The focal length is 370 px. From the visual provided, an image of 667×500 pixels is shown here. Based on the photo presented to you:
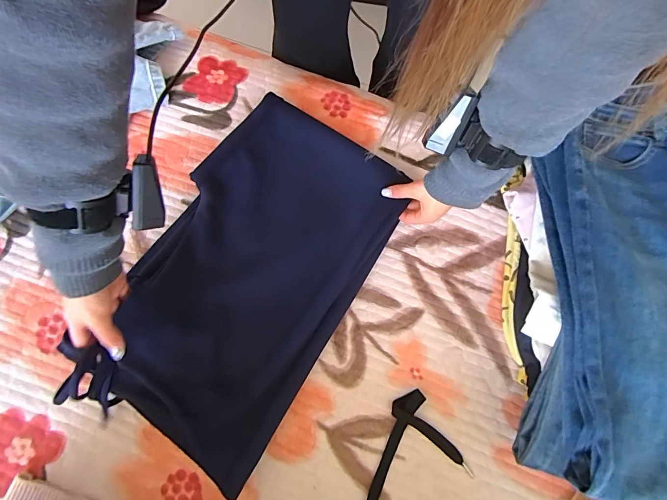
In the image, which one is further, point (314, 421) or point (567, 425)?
point (314, 421)

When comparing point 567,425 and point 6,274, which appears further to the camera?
point 6,274

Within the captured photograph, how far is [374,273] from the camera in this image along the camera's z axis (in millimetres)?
531

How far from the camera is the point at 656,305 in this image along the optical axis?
0.422 metres

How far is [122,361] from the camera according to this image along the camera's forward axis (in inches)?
16.27

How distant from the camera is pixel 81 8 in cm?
19.9

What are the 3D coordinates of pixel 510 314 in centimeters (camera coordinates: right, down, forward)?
(23.7, 8.5, 51.9)

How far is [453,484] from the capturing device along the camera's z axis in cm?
48.0

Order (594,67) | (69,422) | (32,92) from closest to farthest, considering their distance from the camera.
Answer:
(32,92)
(594,67)
(69,422)

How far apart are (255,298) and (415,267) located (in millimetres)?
229

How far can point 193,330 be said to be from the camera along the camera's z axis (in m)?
0.461

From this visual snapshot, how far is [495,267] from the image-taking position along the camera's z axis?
546 millimetres

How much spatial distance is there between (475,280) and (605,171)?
0.681 feet

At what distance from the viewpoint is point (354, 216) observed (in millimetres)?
523

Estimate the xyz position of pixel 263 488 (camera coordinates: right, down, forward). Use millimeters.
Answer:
(-86, 289, 466)

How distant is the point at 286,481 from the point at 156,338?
0.236m

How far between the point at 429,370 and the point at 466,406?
0.064 m

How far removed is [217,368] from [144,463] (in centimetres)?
14.6

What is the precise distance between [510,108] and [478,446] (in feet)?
1.329

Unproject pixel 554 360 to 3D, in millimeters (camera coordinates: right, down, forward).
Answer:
(236, 116, 419)

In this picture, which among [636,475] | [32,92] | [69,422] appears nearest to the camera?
[32,92]

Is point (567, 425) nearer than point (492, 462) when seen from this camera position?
Yes

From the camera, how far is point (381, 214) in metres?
0.516
